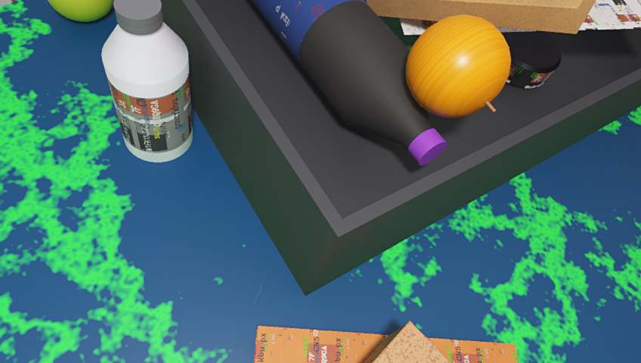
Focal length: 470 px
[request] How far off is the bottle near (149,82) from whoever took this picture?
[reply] roughly 33.5 centimetres
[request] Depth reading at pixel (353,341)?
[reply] roughly 35.9 centimetres
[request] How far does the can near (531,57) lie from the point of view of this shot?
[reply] roughly 54.1 centimetres
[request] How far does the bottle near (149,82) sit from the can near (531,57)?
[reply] roughly 42.6 centimetres
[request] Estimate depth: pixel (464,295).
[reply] roughly 41.3 centimetres
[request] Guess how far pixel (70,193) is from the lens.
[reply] roughly 39.1 centimetres
